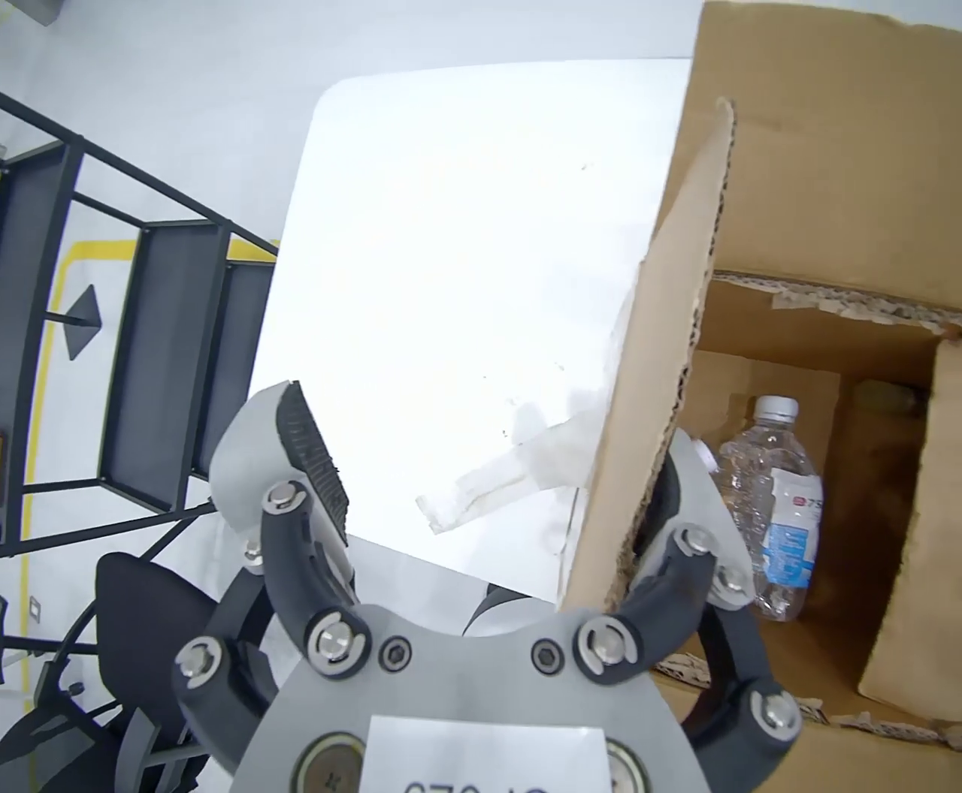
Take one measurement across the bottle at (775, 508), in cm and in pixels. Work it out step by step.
True span ≈ 14.4 cm
Edge pixels: (751, 427), (803, 600)
Span in the image = √((803 − 751)² + (600 − 427)²) = 181 px
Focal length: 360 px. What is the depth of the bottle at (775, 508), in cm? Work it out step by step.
Distance from the camera = focal length × true span / span in the image = 360 × 14.4 / 181 = 28.6 cm
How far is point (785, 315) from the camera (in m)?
0.22
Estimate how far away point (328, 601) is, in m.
0.07
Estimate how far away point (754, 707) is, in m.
0.06
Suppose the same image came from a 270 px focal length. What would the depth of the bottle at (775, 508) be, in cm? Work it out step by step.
Distance from the camera = focal length × true span / span in the image = 270 × 14.4 / 181 = 21.5 cm
